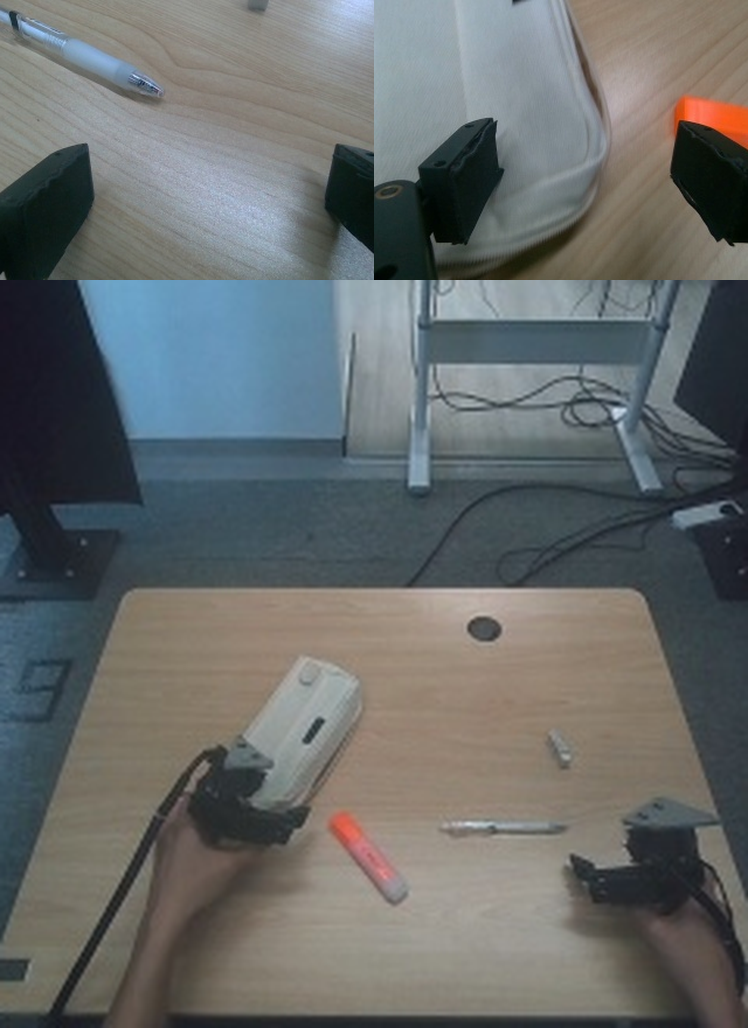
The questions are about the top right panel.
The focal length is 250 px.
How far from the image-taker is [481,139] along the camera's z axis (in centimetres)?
8.9

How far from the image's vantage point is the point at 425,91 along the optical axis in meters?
0.138

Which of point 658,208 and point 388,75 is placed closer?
point 658,208

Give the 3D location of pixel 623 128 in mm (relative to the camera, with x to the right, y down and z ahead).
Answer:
(34, -7, 136)

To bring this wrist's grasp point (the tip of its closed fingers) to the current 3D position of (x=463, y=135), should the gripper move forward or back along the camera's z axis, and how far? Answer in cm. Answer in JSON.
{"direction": "back", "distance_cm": 2.5}

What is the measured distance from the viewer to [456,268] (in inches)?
3.70

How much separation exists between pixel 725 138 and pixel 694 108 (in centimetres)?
4.9

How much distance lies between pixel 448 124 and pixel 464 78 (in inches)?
1.12

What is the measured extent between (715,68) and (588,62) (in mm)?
81

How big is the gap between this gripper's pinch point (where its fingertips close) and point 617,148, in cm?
2.4

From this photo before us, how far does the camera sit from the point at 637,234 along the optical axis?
11.5 centimetres

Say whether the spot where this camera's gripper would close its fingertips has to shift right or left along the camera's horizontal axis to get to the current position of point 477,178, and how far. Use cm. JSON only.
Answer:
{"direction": "left", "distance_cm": 4.1}

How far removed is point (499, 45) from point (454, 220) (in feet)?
0.360

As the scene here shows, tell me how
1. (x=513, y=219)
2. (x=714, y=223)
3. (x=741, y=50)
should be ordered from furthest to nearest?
(x=741, y=50)
(x=513, y=219)
(x=714, y=223)

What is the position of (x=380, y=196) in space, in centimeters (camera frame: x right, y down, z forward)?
(-4.8, 1.5, 6.9)

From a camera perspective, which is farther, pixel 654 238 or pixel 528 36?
pixel 528 36

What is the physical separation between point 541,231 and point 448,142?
0.183ft

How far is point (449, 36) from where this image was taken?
0.153 m

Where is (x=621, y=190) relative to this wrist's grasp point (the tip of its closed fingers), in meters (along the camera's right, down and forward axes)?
(0.016, 0.017, 0.009)

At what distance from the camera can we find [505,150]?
114 millimetres

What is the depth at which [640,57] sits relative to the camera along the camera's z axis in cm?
15.5

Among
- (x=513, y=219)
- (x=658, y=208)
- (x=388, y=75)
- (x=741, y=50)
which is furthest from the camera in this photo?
(x=741, y=50)

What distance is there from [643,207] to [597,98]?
0.202 ft

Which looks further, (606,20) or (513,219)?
(606,20)

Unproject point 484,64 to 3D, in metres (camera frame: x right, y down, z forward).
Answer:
(-0.044, -0.043, 0.146)

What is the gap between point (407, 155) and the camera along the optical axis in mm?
123

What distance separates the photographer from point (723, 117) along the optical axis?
0.124 meters
